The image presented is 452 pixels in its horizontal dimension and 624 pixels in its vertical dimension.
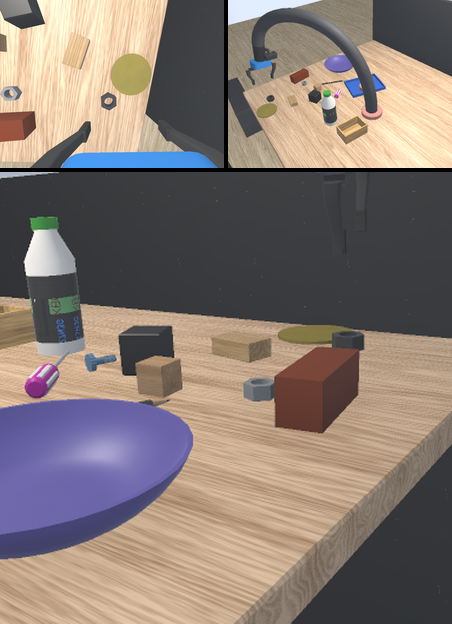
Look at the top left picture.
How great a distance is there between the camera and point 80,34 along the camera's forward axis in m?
0.23

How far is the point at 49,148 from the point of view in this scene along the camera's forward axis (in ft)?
0.81

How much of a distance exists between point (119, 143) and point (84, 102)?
0.444ft

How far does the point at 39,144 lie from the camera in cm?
24.4

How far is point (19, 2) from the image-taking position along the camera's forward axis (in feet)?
0.55

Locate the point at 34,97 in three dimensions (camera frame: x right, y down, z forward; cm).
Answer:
(-15.9, 2.7, 22.9)

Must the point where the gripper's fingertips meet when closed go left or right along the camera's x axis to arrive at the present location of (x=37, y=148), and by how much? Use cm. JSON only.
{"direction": "left", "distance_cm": 17.9}

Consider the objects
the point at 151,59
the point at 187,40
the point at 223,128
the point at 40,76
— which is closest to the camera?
the point at 40,76

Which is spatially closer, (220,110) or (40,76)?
(40,76)

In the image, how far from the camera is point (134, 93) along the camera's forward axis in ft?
0.84

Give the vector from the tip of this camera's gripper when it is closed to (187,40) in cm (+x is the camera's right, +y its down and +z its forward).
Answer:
(29.6, -22.9, 31.9)

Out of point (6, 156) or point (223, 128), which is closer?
point (6, 156)

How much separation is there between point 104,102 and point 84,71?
3.24 inches

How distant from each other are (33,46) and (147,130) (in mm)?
1415

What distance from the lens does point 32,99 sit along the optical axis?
229 millimetres

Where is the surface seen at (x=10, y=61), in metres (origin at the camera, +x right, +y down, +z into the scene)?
(-0.194, -0.042, 0.214)

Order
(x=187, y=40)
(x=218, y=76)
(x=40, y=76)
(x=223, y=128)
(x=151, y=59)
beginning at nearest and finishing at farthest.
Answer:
(x=40, y=76) < (x=151, y=59) < (x=223, y=128) < (x=218, y=76) < (x=187, y=40)

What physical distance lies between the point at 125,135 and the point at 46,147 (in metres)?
0.18

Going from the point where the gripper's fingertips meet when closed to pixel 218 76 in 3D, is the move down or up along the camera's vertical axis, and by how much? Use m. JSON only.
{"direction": "up", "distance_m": 0.074}

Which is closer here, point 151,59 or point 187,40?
point 151,59

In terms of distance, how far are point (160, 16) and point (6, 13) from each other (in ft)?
0.91

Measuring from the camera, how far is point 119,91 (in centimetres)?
25.1

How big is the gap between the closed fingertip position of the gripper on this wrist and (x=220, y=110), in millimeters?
334

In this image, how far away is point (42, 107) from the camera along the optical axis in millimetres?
234

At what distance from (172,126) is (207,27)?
394 mm

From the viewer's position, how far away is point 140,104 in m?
0.27

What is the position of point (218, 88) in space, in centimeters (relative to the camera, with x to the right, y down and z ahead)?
(30.8, 1.4, 32.3)
